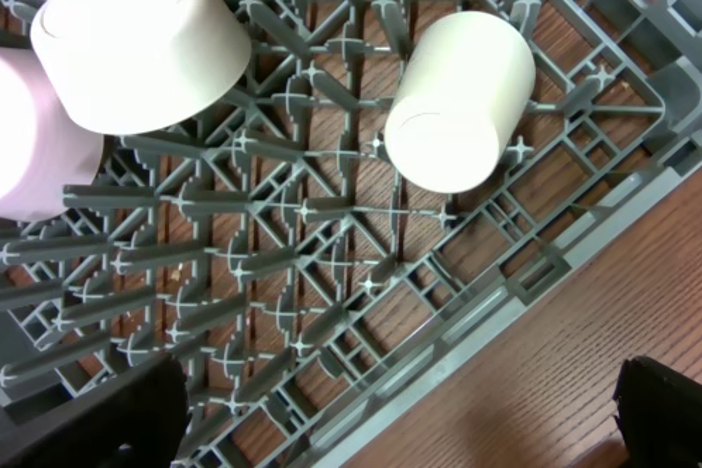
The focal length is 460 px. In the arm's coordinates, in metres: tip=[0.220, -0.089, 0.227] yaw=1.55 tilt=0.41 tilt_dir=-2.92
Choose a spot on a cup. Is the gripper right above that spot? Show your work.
Cup: at (464, 93)
Spot straight below the gripper: (436, 251)
Gap right in the image ≈ 0.015 m
Gap up in the image ≈ 0.085 m
Image right, in the arm's axes = (cos(yaw), sin(yaw)) = (cos(1.55), sin(1.55)) = (0.021, 1.000)
Image up, in the arm's axes = (-sin(yaw), cos(yaw)) = (-1.000, 0.021)
Move = gap right × image right + gap up × image up = 0.015 × (0.021, 1.000) + 0.085 × (-1.000, 0.021) = (-0.085, 0.017) m
New position = tip + move = (0.220, -0.089) + (-0.085, 0.017) = (0.135, -0.072) m
Distance to move = √((-0.085)² + 0.017²) = 0.087 m
Lined up (within 0.02 m)? 0.087 ≥ 0.02, so no
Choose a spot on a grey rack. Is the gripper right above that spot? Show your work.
Grey rack: at (674, 65)
Spot straight below the gripper: (436, 251)
Gap right in the image ≈ 0.135 m
Gap up in the image ≈ 0.114 m
Image right, in the arm's axes = (cos(yaw), sin(yaw)) = (cos(1.55), sin(1.55)) = (0.021, 1.000)
Image up, in the arm's axes = (-sin(yaw), cos(yaw)) = (-1.000, 0.021)
Move = gap right × image right + gap up × image up = 0.135 × (0.021, 1.000) + 0.114 × (-1.000, 0.021) = (-0.111, 0.137) m
New position = tip + move = (0.220, -0.089) + (-0.111, 0.137) = (0.109, 0.048) m
Distance to move = √((-0.111)² + 0.137²) = 0.176 m
Lined up (within 0.02 m)? 0.176 ≥ 0.02, so no
